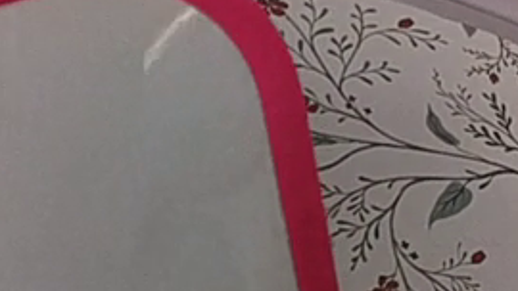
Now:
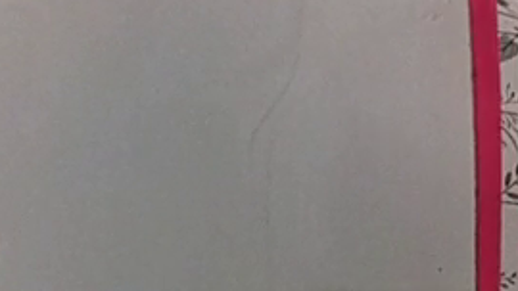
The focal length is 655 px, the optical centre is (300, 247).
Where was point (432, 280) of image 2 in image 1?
out of view
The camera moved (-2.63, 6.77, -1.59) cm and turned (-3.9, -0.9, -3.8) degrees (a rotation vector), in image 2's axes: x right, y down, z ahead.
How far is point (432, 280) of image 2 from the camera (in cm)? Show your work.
Match in image 1: out of view, so can't triangulate
Estimated depth ≈ 13.8 cm
